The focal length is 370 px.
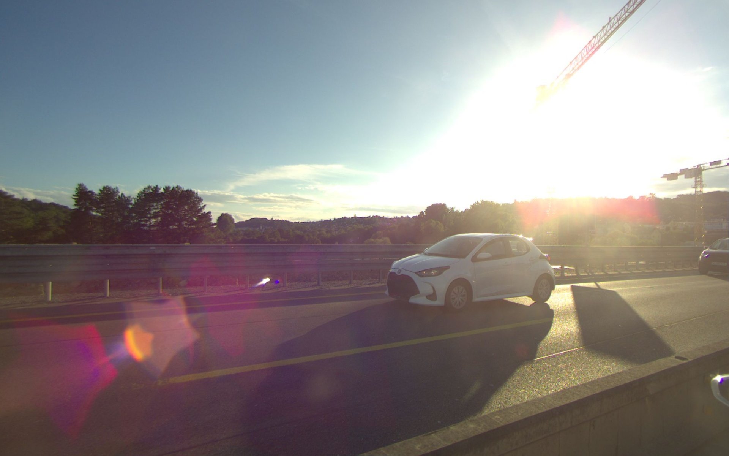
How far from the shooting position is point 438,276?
770 cm

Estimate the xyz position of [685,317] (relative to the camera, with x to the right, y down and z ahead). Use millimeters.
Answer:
(5845, 1524, 6862)

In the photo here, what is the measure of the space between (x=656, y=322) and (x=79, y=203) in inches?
3694

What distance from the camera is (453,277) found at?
729 centimetres

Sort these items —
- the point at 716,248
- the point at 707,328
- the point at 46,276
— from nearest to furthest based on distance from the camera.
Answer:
1. the point at 707,328
2. the point at 46,276
3. the point at 716,248

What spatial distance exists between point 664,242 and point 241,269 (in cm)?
2237

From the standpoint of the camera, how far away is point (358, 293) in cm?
877

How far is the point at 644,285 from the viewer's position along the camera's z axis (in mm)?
10942

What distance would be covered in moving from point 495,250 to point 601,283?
569 centimetres

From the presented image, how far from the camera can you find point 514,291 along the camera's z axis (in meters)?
7.90

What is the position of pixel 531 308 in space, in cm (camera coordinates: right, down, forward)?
(320, 145, 729)

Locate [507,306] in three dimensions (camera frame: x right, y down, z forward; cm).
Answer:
(284, 146, 756)

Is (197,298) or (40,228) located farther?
(40,228)

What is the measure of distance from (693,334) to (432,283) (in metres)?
4.12

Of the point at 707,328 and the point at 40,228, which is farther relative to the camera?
the point at 40,228

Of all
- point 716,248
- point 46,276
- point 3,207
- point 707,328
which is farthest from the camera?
point 3,207

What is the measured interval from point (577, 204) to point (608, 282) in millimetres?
6997

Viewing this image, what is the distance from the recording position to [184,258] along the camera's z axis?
8.86 meters

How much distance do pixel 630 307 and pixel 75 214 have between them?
93.8 meters

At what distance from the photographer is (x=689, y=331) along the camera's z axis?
5.85 meters

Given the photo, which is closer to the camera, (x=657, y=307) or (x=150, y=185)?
(x=657, y=307)

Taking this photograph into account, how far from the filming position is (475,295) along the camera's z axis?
7293mm

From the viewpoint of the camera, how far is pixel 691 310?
7579 millimetres
